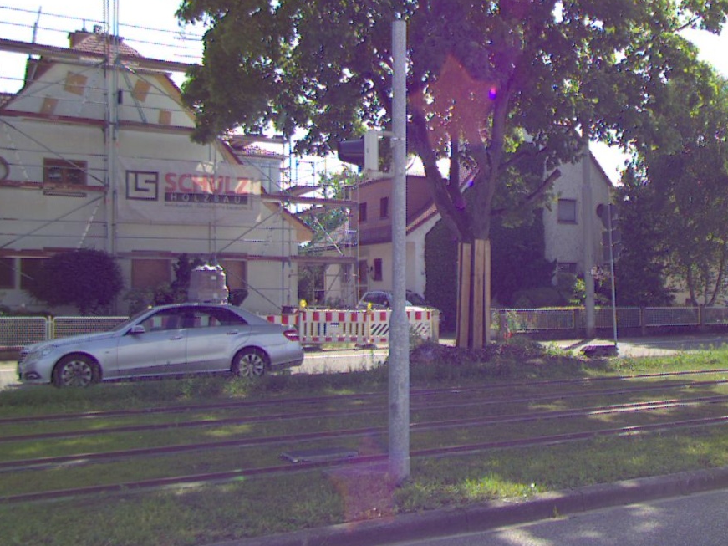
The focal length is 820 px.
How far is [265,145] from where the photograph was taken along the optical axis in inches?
1212

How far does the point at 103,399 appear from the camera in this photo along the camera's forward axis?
11669 mm

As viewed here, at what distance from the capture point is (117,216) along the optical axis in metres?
27.6

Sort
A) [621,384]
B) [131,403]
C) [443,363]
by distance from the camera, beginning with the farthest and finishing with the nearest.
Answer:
[443,363] → [621,384] → [131,403]

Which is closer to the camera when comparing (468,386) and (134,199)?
(468,386)

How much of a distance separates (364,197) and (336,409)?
1038 inches

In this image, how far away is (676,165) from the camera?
31.0 metres

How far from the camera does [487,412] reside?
33.0ft

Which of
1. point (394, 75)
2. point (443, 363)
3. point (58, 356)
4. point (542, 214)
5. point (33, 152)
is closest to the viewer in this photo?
point (394, 75)

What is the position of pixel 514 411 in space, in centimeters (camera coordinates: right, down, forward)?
(188, 165, 1008)

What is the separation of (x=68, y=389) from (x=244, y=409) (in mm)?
3010

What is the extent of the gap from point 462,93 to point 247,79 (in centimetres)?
523

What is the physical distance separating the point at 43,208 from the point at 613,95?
18319 millimetres

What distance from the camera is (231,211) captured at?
28.2 metres

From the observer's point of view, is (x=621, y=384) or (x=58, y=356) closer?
(x=621, y=384)

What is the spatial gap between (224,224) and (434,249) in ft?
27.1

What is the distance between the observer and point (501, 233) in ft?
110

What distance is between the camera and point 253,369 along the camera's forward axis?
44.1 feet

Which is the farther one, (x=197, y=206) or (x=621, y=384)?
(x=197, y=206)

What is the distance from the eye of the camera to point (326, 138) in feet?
59.4

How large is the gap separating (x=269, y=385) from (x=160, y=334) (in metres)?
2.46

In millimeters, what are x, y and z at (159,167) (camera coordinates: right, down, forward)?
(-6492, -3247, 27163)

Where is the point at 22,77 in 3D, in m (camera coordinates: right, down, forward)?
(-10.41, -5.79, 26.48)
